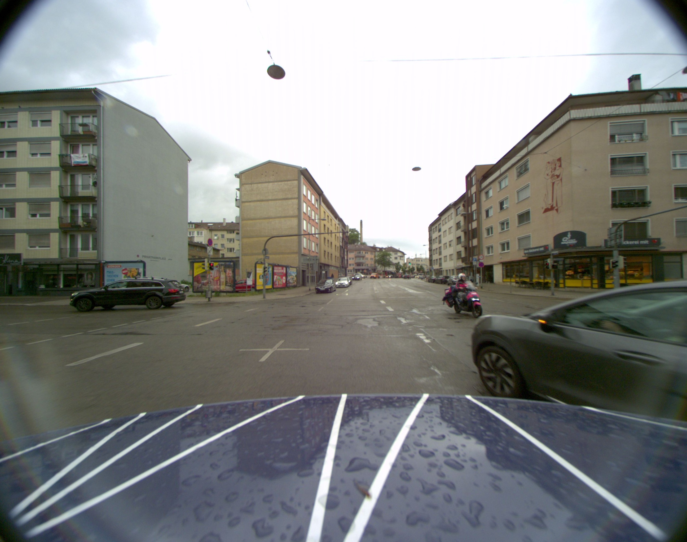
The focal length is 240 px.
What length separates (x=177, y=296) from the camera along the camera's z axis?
13704 mm

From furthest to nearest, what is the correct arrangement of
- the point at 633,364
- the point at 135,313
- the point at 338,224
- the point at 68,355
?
the point at 338,224
the point at 135,313
the point at 68,355
the point at 633,364

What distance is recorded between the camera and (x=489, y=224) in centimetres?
3554

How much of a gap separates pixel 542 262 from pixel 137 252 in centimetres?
4150

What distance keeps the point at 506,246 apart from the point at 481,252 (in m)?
6.78

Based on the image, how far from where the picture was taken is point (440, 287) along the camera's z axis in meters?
41.8

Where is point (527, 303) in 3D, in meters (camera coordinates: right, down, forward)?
(14.99, 2.46, 19.79)

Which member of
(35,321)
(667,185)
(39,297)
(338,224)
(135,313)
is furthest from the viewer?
(338,224)

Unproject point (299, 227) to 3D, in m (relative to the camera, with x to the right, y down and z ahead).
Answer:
(-6.94, -6.92, 36.64)

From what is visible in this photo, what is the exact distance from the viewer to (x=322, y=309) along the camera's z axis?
12.6 m

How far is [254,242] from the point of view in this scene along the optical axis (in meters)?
37.8

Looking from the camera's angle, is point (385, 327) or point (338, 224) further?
point (338, 224)

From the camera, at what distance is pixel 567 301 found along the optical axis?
2015 centimetres

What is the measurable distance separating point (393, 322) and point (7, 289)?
34.0 metres

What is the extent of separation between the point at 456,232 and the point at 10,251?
60024 mm

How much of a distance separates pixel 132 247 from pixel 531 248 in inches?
1641

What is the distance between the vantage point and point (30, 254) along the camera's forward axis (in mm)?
21587

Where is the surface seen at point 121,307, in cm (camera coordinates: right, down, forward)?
(-1174, 178, 1269)

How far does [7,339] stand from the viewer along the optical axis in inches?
289

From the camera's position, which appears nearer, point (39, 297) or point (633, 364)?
point (633, 364)

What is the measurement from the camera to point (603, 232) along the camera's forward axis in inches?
809

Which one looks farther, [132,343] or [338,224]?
[338,224]

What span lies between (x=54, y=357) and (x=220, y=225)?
76.6 metres
